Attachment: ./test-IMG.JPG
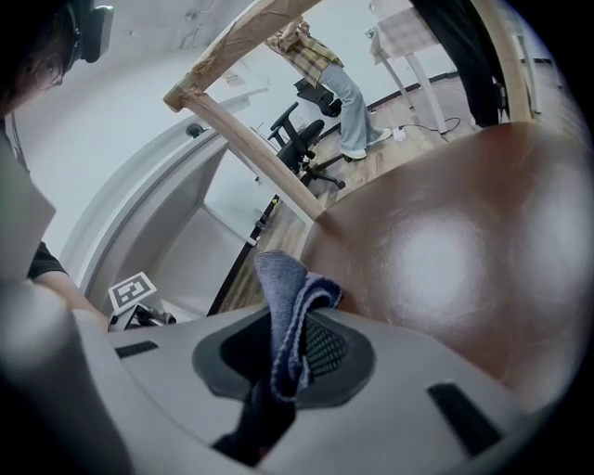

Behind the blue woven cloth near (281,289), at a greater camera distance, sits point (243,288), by 104.7cm.
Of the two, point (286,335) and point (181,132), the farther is point (181,132).
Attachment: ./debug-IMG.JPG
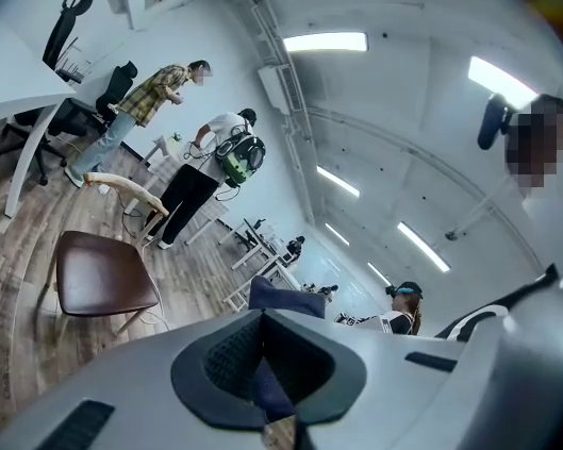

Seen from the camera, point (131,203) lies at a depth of 113.2cm.
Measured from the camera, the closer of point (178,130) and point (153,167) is point (153,167).
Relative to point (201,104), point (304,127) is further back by 98.7cm.
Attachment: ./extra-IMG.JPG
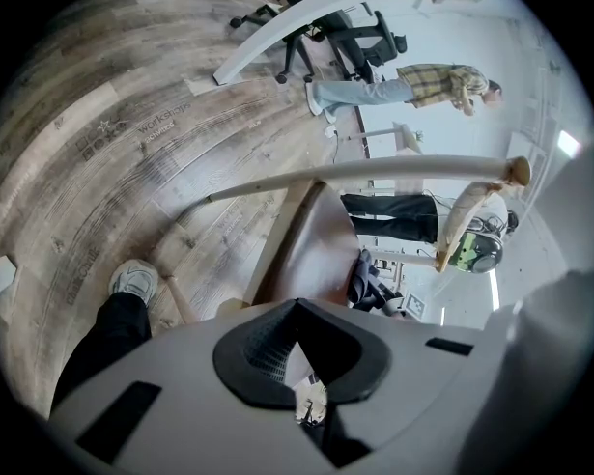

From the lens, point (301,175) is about 20.8cm away.
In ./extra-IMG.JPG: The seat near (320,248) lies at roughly 19.7cm from the camera.
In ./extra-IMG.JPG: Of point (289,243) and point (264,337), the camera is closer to point (264,337).
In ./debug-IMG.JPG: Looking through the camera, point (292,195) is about 532.7cm away.
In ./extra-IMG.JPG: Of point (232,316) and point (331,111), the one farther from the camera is point (331,111).
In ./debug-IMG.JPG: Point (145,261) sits 102.8cm from the camera.
